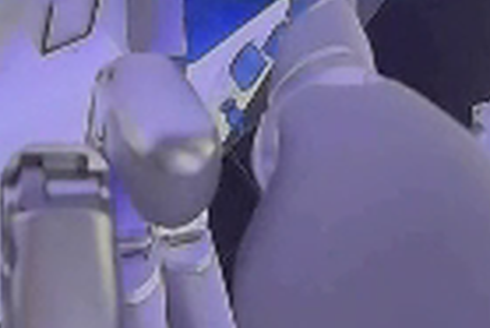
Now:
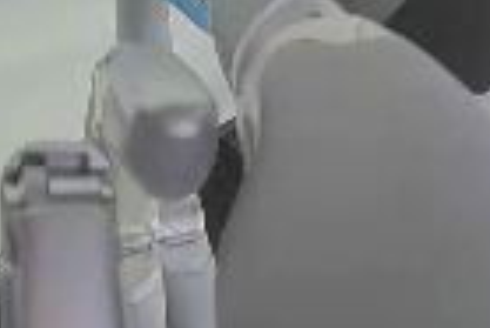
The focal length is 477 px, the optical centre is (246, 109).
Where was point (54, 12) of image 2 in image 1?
out of view
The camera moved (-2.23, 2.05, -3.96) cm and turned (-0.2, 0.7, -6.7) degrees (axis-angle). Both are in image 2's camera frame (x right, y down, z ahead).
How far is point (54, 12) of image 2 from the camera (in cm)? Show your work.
Match in image 1: out of view, so can't triangulate
Depth: about 17.3 cm
